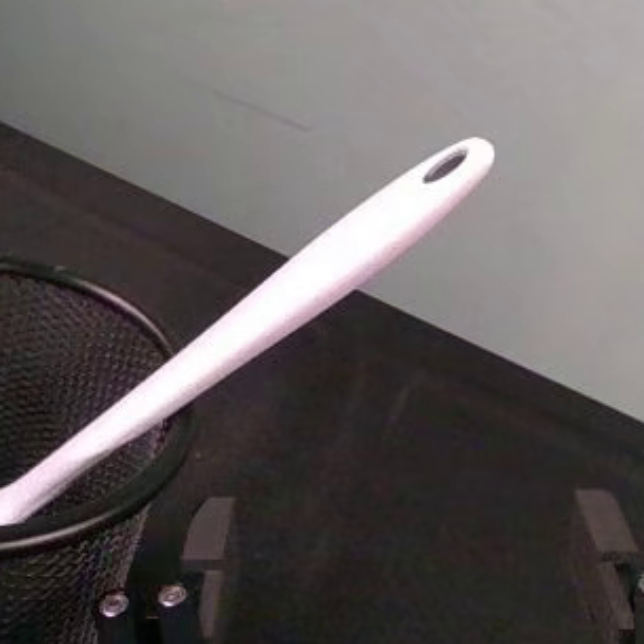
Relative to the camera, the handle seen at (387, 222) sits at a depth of 16.6 cm.
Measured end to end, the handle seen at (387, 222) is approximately 13.2 cm.
